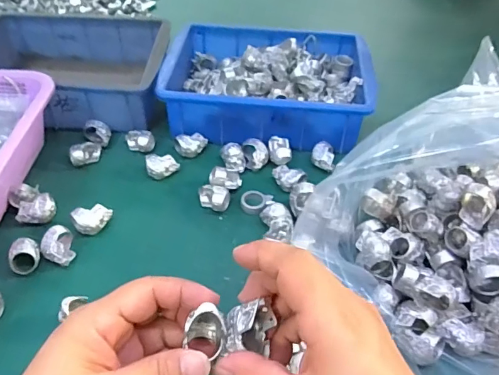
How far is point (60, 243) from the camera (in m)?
0.38
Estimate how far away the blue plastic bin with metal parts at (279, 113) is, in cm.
55.0
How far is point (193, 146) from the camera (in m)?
0.49
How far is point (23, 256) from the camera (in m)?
0.38
